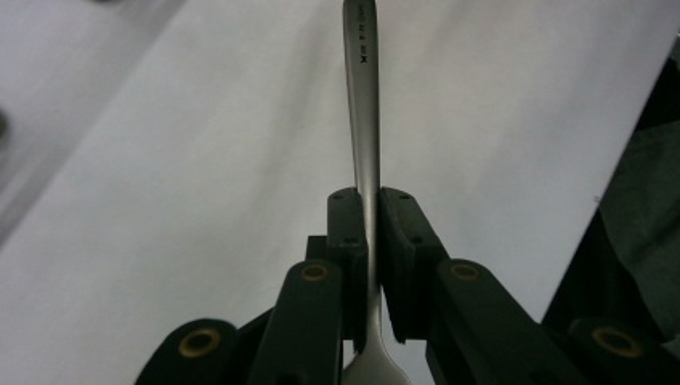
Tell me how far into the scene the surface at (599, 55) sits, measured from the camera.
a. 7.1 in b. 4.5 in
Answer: a
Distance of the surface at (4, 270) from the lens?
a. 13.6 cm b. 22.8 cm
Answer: a
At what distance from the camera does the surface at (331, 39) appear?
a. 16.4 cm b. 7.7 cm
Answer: a
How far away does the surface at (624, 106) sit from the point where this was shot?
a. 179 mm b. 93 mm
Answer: a
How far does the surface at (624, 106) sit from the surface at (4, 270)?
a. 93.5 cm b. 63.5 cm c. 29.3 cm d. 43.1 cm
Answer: c
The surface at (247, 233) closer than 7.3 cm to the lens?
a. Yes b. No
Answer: b
